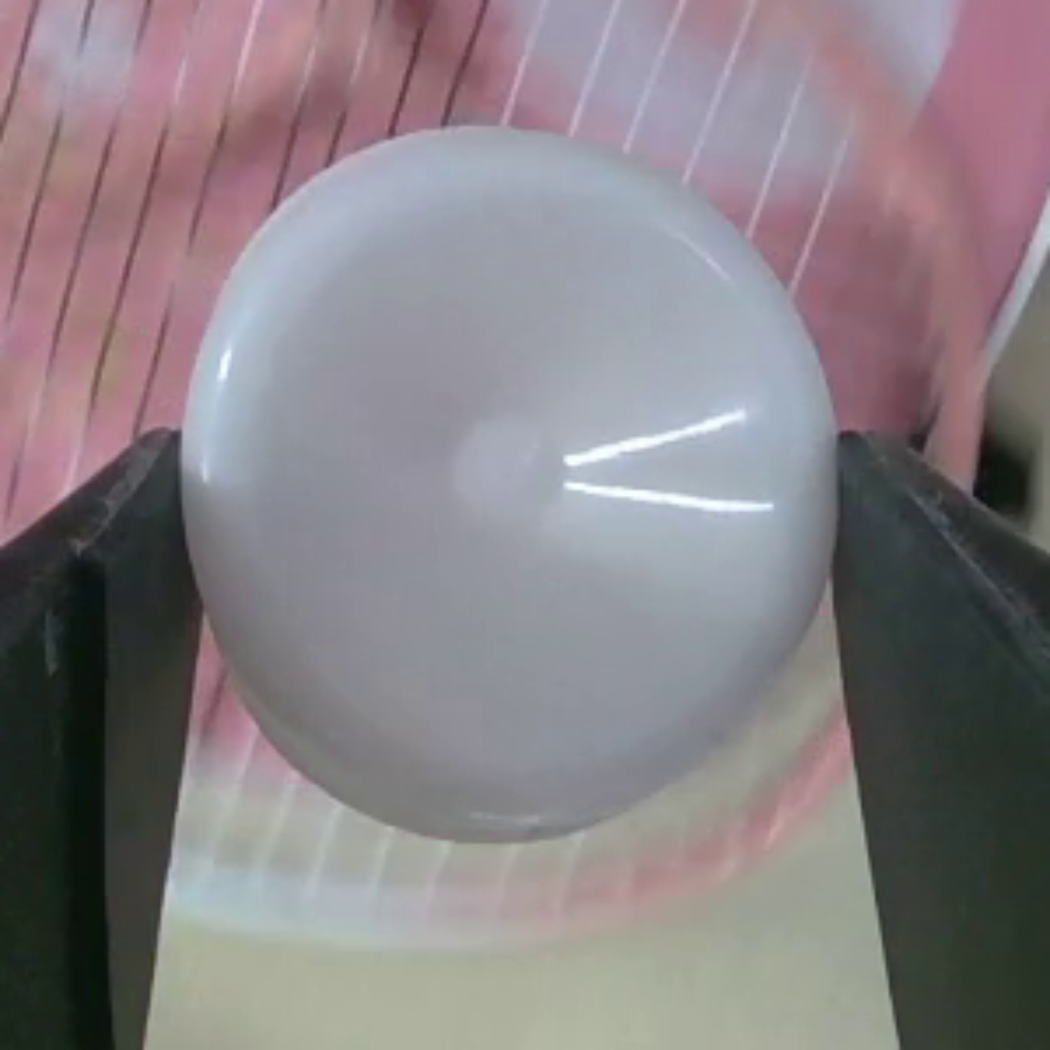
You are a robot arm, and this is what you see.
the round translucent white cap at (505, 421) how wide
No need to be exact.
Approx. 6 cm
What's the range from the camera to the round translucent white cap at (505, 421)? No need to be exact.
Approx. 13 cm
